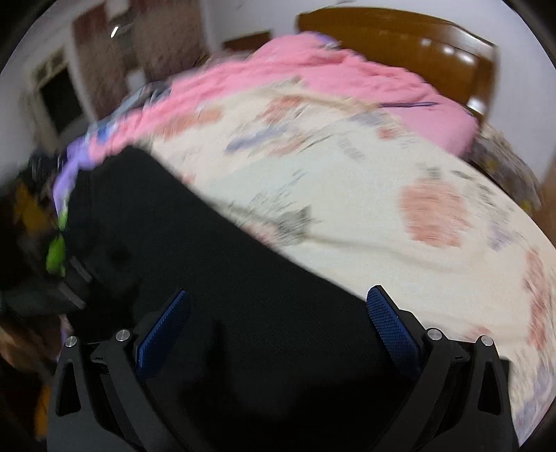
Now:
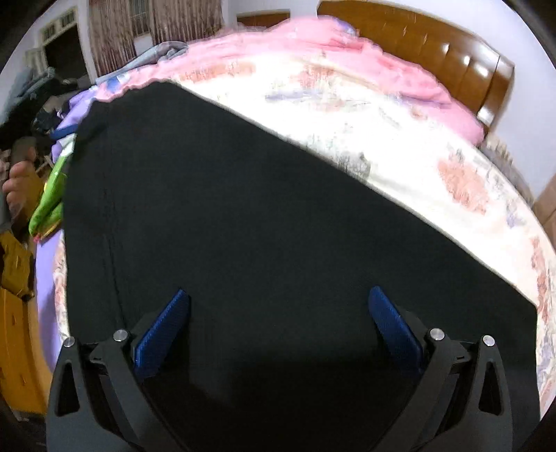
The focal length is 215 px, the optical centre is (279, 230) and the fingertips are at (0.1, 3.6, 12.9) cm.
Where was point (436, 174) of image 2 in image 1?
[398, 209]
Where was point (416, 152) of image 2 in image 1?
[377, 188]
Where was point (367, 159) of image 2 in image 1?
[311, 216]
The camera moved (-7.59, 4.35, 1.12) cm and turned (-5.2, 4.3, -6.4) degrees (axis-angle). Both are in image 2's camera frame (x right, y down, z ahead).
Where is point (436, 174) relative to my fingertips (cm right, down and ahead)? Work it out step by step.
Same point in image 1: (398, 209)
Lens distortion: too large to triangulate
Estimated depth ≈ 20.5 cm
Right of the camera ≈ 19.3 cm
Down from the camera ≈ -6.9 cm
Offset = (right, down, depth) - fingertips = (19.3, -6.9, 20.5) - (0.1, 3.6, 12.9) = (19.2, -10.5, 7.6) cm
Between the fingers? no
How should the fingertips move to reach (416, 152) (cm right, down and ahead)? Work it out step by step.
Same point in image 1: (377, 188)
Lens distortion: too large to triangulate
Estimated depth ≈ 22.8 cm
Right of the camera ≈ 18.2 cm
Down from the camera ≈ -10.4 cm
Offset = (right, down, depth) - fingertips = (18.2, -10.4, 22.8) - (0.1, 3.6, 12.9) = (18.1, -14.0, 9.9) cm
Between the fingers? no
